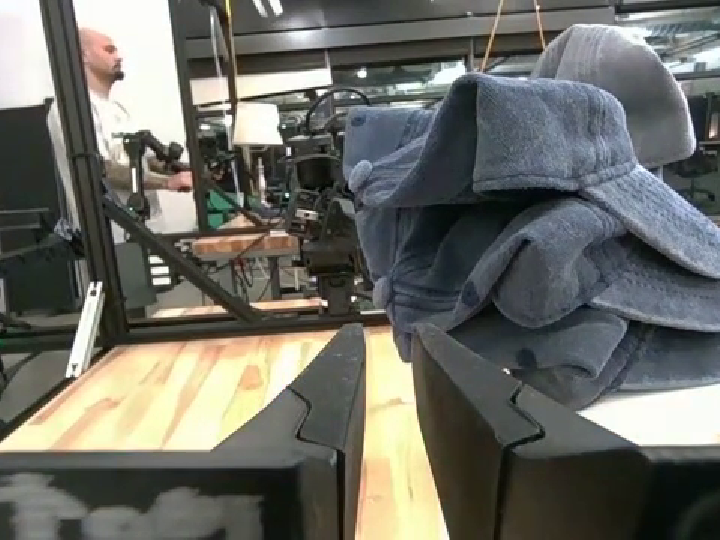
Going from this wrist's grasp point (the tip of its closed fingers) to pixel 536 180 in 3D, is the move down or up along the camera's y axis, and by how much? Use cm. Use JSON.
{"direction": "up", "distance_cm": 4.8}

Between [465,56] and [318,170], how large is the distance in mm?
3692

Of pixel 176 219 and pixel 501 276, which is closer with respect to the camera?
pixel 501 276

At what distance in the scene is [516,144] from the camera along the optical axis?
0.541 ft

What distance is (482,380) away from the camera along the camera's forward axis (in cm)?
7.8

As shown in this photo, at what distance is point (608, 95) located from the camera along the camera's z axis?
19.9 centimetres

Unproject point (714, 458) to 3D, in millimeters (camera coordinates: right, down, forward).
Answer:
(26, 14, 36)

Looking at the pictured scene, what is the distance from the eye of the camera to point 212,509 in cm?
3.4

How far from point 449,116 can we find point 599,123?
0.062m

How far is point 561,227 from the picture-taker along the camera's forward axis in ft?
0.569

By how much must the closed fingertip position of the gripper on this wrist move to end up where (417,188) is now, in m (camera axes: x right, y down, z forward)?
(0.015, -0.050, 0.089)

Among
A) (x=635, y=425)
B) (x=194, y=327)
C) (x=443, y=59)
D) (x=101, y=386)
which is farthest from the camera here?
(x=443, y=59)

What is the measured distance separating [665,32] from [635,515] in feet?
15.418

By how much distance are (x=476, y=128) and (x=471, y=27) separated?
416.3cm

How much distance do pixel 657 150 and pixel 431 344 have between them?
318mm

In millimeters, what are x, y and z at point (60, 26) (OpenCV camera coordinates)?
(-422, -343, 669)

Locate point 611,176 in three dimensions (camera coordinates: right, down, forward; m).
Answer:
(0.103, -0.038, 0.200)

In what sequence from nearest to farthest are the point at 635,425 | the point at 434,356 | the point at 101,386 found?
the point at 434,356 < the point at 635,425 < the point at 101,386

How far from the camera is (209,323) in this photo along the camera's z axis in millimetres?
806

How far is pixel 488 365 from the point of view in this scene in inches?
3.31

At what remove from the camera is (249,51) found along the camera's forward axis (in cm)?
418.9

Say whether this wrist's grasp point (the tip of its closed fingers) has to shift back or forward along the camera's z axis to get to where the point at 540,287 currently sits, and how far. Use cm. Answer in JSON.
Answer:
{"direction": "forward", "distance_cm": 6.3}

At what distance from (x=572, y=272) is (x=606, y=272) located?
0.029m

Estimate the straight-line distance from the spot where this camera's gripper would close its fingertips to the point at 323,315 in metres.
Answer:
0.704

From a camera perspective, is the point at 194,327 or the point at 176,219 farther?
the point at 176,219

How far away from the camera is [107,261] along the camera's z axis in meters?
0.748
